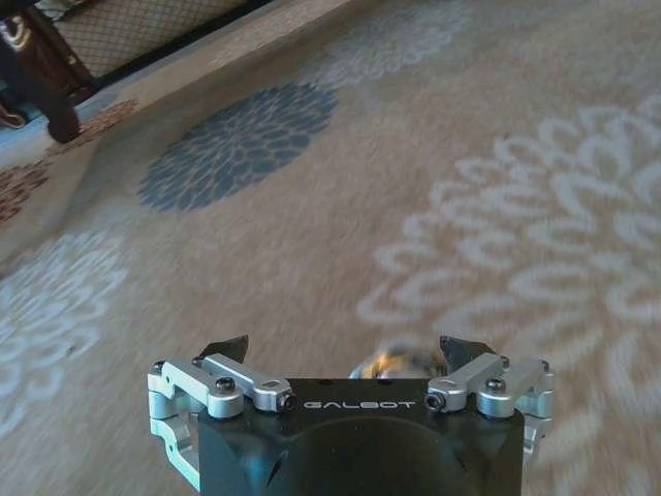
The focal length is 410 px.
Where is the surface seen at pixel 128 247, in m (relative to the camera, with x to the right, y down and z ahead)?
(-0.278, -0.005, 0.569)

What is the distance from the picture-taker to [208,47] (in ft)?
4.398

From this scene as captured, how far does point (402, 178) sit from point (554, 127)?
0.500 feet

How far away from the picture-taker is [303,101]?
2.245 feet

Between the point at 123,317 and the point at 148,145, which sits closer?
the point at 123,317

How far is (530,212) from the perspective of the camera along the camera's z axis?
0.327 meters

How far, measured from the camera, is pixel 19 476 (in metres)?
0.357

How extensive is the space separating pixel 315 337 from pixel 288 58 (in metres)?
0.756

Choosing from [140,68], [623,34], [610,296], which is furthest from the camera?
[140,68]

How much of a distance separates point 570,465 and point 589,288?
0.363 ft

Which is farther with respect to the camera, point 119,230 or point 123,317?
point 119,230

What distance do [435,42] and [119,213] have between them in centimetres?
58.4

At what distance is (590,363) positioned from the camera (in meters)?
0.248

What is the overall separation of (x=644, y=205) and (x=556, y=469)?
198 millimetres

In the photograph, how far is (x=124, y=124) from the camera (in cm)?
103.7

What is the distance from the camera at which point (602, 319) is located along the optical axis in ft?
0.828

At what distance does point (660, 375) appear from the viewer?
0.739ft

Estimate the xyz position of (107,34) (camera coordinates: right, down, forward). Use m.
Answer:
(-0.782, -0.779, 1.440)

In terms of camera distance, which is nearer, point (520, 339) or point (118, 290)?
point (520, 339)

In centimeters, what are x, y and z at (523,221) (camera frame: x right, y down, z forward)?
(15.9, -2.4, 32.3)

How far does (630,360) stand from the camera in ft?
0.770

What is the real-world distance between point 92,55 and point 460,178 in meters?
1.587

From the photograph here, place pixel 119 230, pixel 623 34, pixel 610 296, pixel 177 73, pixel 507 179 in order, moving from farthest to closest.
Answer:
pixel 177 73
pixel 119 230
pixel 623 34
pixel 507 179
pixel 610 296
